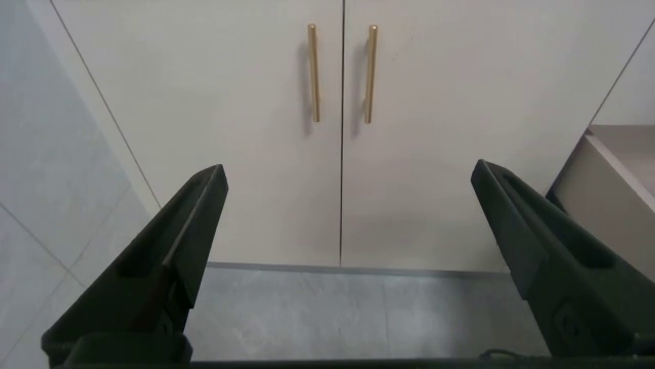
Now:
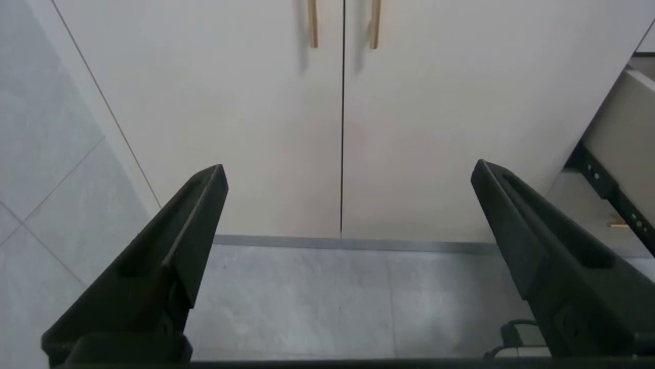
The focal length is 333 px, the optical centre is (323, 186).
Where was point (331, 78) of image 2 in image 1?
[331, 141]
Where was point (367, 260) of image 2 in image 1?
[365, 284]
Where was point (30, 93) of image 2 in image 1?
[73, 158]
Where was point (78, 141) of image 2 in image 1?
[110, 192]
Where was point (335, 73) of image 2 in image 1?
[334, 137]
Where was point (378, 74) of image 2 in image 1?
[372, 138]
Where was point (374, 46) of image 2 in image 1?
[368, 119]
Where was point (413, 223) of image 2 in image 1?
[406, 255]
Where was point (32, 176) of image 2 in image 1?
[75, 229]
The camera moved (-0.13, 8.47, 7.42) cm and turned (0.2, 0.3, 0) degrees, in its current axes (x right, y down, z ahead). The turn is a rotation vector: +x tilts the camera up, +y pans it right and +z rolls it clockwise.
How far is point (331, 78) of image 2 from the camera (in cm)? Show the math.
Match in image 1: (331, 141)
Lens distortion: small
Corrected for the turn = (331, 141) rotated by (-0.2, -0.3, 0) degrees = (329, 142)
Disparity in y = 142 - 78 = 64 px
Pixels from centre = 142 - 186 = -44 px
Depth = (focal length * move down - pixels from centre * move ahead) / disparity = (333 * 8.47 - (-44) * 7.42) / 64 = (2820.51 - (-326.48)) / 64 = 3146.99 / 64 = 49.2 cm
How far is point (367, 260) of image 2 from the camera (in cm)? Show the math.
Match in image 1: (365, 284)
Lens distortion: small
Corrected for the turn = (365, 284) rotated by (-0.2, -0.3, 0) degrees = (363, 285)
Disparity in y = 285 - 260 = 25 px
Pixels from centre = 285 - 186 = 99 px
Depth = (focal length * move down - pixels from centre * move ahead) / disparity = (333 * 8.47 - 99 * 7.42) / 25 = (2820.51 - 734.58) / 25 = 2085.93 / 25 = 83.4 cm
